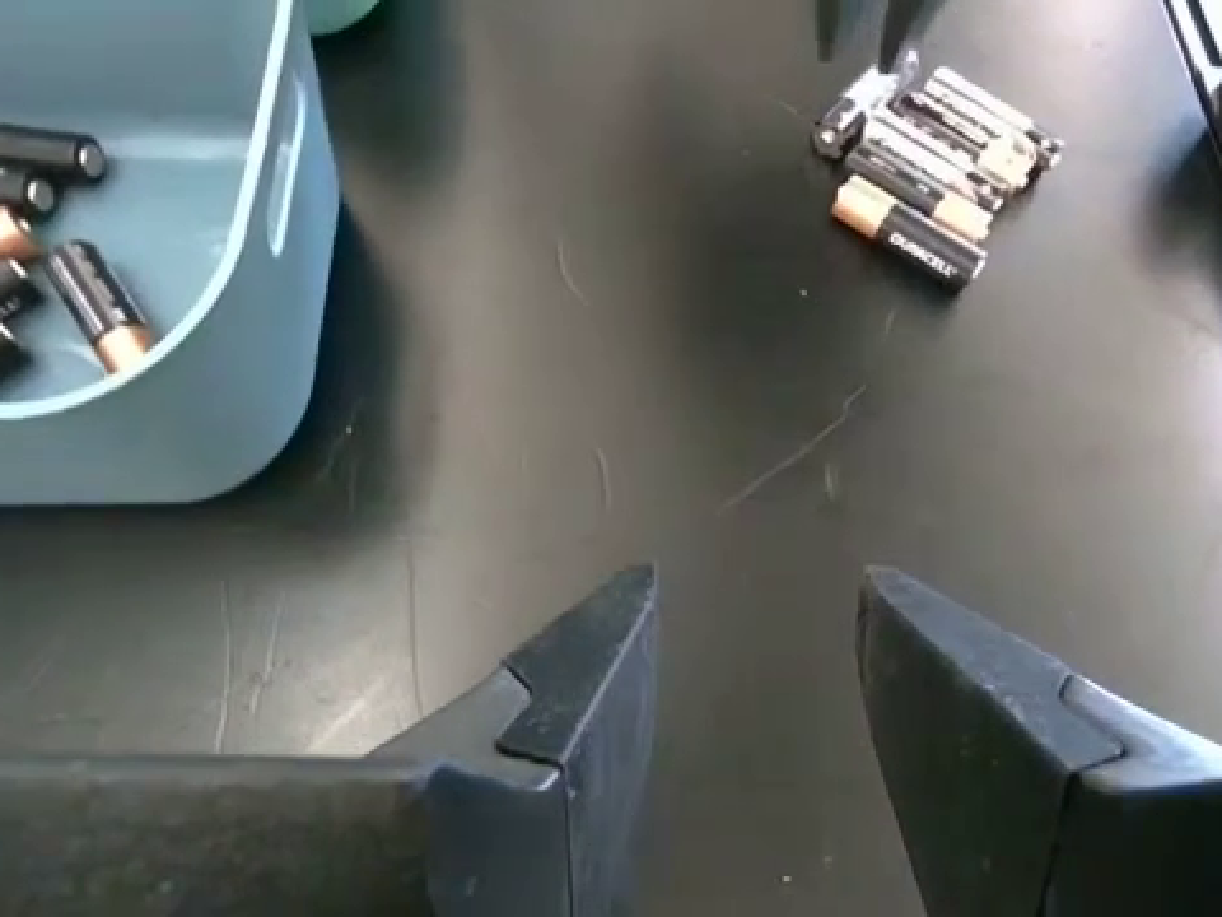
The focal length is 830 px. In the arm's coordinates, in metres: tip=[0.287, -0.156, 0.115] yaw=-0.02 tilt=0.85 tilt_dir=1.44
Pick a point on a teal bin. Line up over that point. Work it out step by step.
Teal bin: pixel (179, 77)
Where the gripper would land: (675, 747)
Error right in the image ≈ -0.146 m
Error up in the image ≈ 0.172 m
Image right, in the arm's axes = (cos(yaw), sin(yaw)) = (cos(-0.02), sin(-0.02)) = (1.000, -0.020)
Image up, in the arm's axes = (-sin(yaw), cos(yaw)) = (0.020, 1.000)
Move = error right × image right + error up × image up = -0.146 × (1.000, -0.020) + 0.172 × (0.020, 1.000) = (-0.143, 0.175) m
Goal = tip + move = (0.287, -0.156) + (-0.143, 0.175) = (0.144, 0.019) m
Distance to move = √((-0.143)² + 0.175²) = 0.226 m
Lined up before moving (within 0.02 m)? 0.226 ≥ 0.02, so no
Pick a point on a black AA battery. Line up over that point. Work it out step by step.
Black AA battery: pixel (59, 154)
Where the gripper would land: (675, 747)
Error right in the image ≈ -0.178 m
Error up in the image ≈ 0.152 m
Image right, in the arm's axes = (cos(yaw), sin(yaw)) = (cos(-0.02), sin(-0.02)) = (1.000, -0.020)
Image up, in the arm's axes = (-sin(yaw), cos(yaw)) = (0.020, 1.000)
Move = error right × image right + error up × image up = -0.178 × (1.000, -0.020) + 0.152 × (0.020, 1.000) = (-0.175, 0.156) m
Goal = tip + move = (0.287, -0.156) + (-0.175, 0.156) = (0.112, 0.000) m
Distance to move = √((-0.175)² + 0.156²) = 0.234 m
Lined up before moving (within 0.02 m)? 0.234 ≥ 0.02, so no
